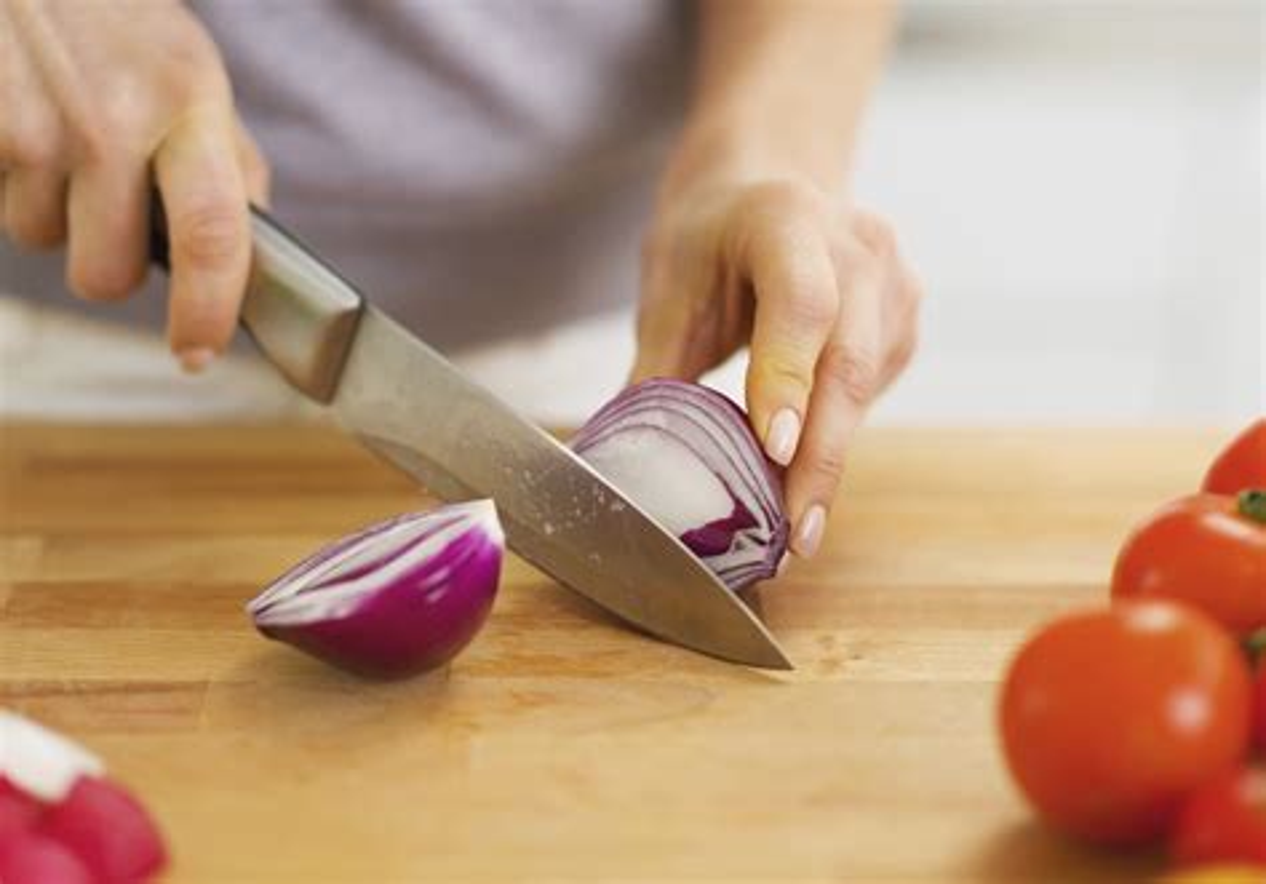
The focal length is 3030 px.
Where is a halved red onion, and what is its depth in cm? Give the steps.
Location: (391, 591)
Edge pixels: (265, 634), (500, 554)
Size in pixels = sqrt((500 - 265)^2 + (634 - 554)^2) = 248 px
Physical size: about 7.1 cm
Distance = focal length * physical size / size in pixels = 3030 * 7.1 / 248 = 86.7 cm
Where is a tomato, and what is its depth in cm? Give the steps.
Location: (1123, 717)
Edge pixels: (1021, 789), (1232, 642)
Size in pixels = sqrt((1232 - 1021)^2 + (789 - 642)^2) = 257 px
Physical size: about 6.6 cm
Distance = focal length * physical size / size in pixels = 3030 * 6.6 / 257 = 77.8 cm
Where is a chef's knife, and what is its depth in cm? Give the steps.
Location: (479, 452)
Edge pixels: (158, 212), (789, 666)
Size in pixels = sqrt((789 - 158)^2 + (666 - 212)^2) = 777 px
Physical size: about 24.4 cm
Distance = focal length * physical size / size in pixels = 3030 * 24.4 / 777 = 95.2 cm
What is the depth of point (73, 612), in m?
0.941
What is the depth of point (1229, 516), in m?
0.884
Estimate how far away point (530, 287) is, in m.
1.200
